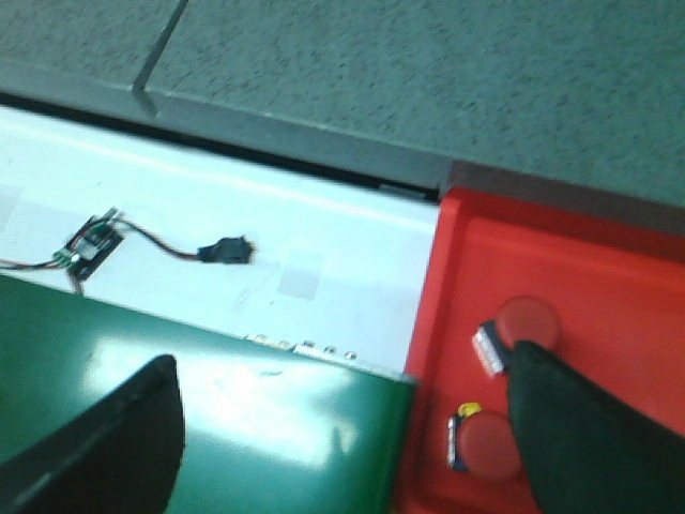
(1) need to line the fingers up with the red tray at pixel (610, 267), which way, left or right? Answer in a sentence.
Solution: To bring the tool in line with the red tray at pixel (610, 267), nudge it right.
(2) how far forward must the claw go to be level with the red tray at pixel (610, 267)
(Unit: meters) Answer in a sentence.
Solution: Counting only the direction the gripper points, the red tray at pixel (610, 267) is ahead of the jaw tips by 0.277 m.
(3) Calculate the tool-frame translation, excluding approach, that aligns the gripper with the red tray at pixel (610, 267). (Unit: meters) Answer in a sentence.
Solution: To center the red tray at pixel (610, 267) on the tool axis, the gripper moves 0.202 m to the right and 0.087 m down.
